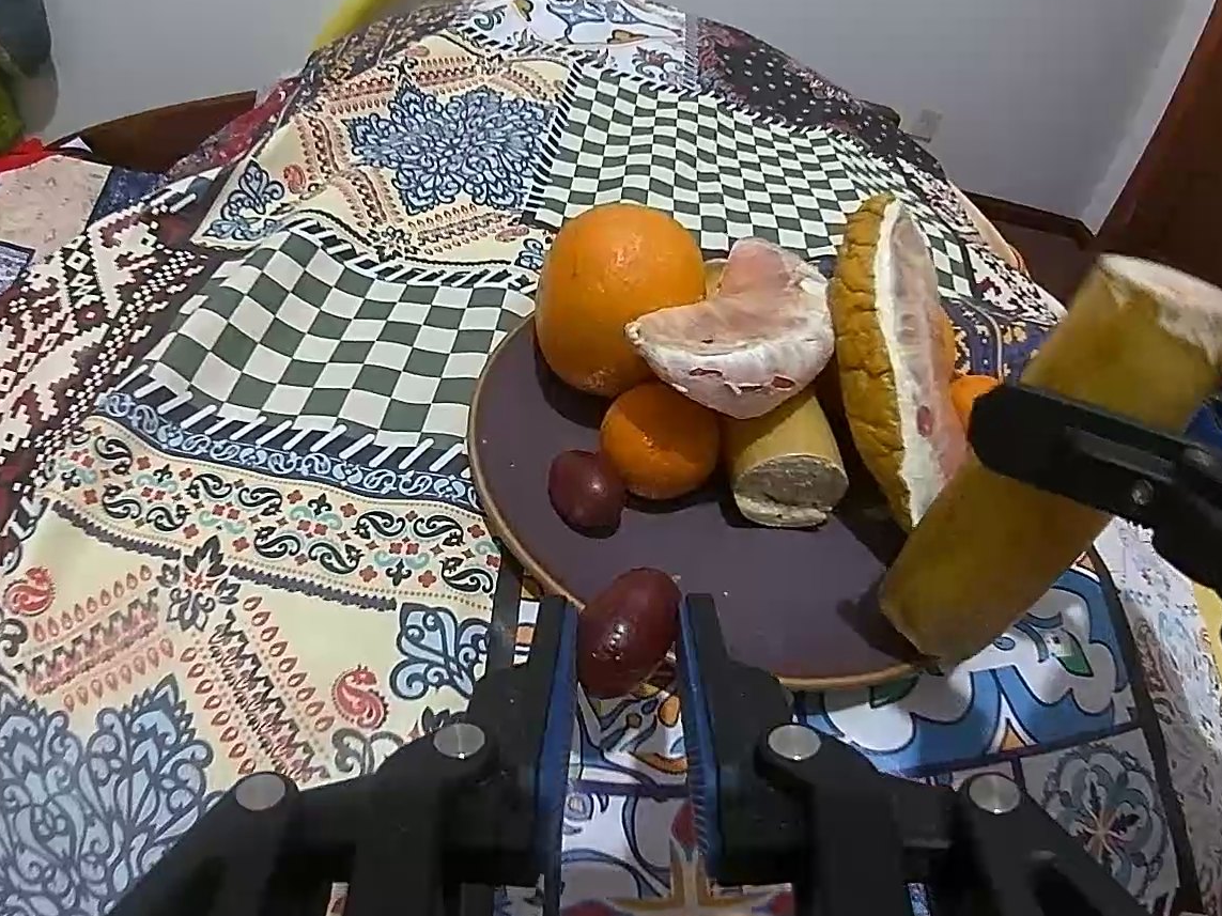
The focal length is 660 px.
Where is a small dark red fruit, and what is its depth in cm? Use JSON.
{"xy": [625, 633], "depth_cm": 11.3}
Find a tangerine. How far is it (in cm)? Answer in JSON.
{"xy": [660, 440], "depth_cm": 19.0}
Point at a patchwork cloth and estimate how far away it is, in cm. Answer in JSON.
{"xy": [257, 403], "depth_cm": 20.1}
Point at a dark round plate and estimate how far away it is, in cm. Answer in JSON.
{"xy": [738, 574], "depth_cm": 19.2}
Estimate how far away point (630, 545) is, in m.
0.195
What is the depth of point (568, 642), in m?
0.105
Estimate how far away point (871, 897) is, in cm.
5.2
